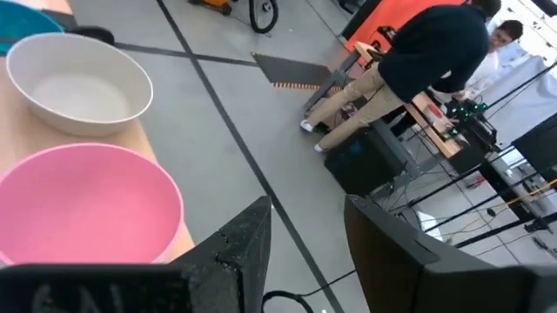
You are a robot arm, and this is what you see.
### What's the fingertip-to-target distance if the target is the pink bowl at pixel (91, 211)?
32.3 cm.

